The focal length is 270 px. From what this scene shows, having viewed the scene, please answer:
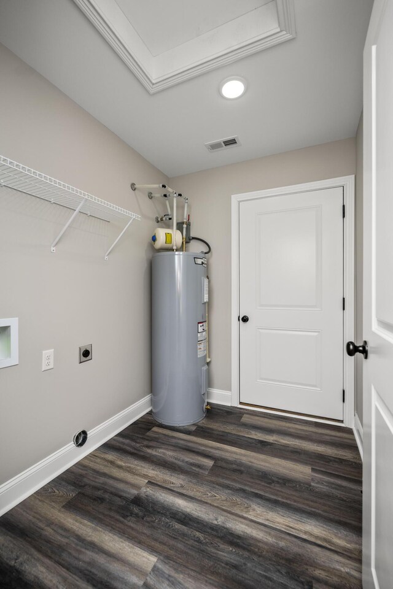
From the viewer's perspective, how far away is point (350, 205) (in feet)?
7.16

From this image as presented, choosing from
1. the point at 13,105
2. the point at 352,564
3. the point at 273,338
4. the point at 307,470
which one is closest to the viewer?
the point at 352,564

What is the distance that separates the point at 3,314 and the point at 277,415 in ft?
7.38

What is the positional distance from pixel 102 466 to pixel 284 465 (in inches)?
46.1

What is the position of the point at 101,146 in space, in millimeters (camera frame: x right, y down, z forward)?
(-708, -1107, 1997)

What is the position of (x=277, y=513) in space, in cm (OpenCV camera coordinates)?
(41, 111, 136)

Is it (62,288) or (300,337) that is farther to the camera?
(300,337)

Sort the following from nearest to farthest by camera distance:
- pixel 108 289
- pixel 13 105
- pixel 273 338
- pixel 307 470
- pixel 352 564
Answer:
1. pixel 352 564
2. pixel 13 105
3. pixel 307 470
4. pixel 108 289
5. pixel 273 338

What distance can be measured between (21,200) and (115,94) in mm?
923

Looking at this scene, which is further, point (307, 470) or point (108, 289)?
point (108, 289)

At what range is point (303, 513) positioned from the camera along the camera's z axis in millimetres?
1356

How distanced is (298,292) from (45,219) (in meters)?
2.01

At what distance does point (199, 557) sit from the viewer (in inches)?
44.9

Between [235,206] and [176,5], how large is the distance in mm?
1463

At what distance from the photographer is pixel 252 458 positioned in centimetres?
181

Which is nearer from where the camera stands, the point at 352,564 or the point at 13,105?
the point at 352,564

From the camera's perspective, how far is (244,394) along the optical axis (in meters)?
2.60

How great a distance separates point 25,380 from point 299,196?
246 centimetres

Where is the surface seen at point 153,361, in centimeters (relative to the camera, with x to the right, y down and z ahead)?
(-37, 59, 235)

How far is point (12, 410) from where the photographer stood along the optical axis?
55.5 inches

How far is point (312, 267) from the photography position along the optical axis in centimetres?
233

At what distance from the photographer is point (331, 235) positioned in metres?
2.26

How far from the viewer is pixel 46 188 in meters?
1.42
